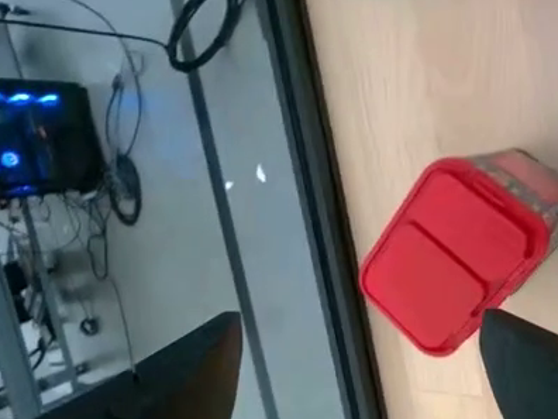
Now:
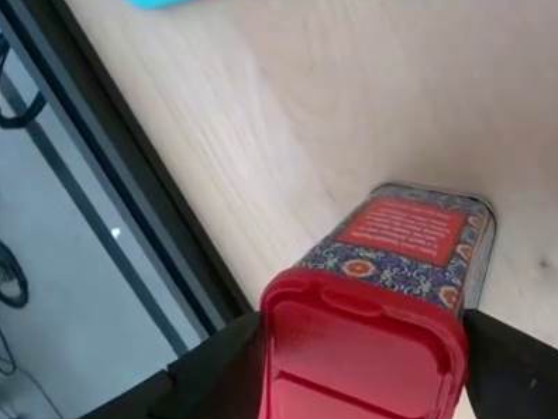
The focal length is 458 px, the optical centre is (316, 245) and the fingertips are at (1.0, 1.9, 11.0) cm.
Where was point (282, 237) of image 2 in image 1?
[392, 169]
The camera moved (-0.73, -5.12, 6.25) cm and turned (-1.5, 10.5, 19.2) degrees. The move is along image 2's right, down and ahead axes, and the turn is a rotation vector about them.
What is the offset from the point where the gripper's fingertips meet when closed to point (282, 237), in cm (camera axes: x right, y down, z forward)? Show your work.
In image 1: (392, 169)
Lens distortion: small
Without the rotation = (392, 169) rotated by (1.5, -10.5, -19.2) degrees = (278, 151)
Disparity in y = 151 - 237 = -86 px
Pixels from centre = 151 - 245 = -94 px
Depth = (focal length * move down - pixels from centre * move ahead) / disparity = (458 * (-5.12) - (-94) * 6.25) / (-86) = (-2344.96 - (-587.5)) / (-86) = -1757.46 / (-86) = 20.4 cm
Right of the camera = (x - centre x) * depth / focal length = (282 - 316) * 20.4 / 458 = -1.5 cm
Down from the camera = (y - centre y) * depth / focal length = (237 - 245) * 20.4 / 458 = -0.4 cm
From the fingertips = (right, down, depth) - fingertips = (-1.5, -0.4, 20.4) - (1.0, 1.9, 11.0) = (-2.5, -2.3, 9.4) cm
Between the fingers? no
